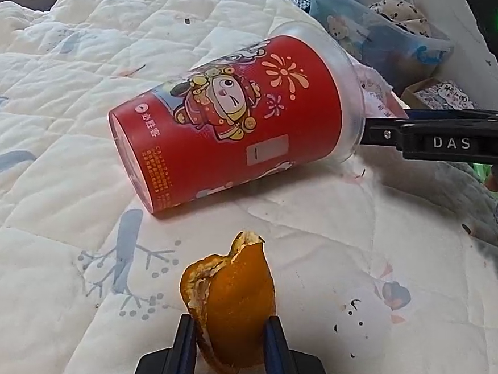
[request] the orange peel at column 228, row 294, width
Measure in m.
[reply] Around 0.030 m, I'd say.
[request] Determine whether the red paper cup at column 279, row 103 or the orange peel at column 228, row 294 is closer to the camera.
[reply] The orange peel.
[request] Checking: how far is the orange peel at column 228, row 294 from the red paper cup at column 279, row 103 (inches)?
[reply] The distance is about 3.6 in.
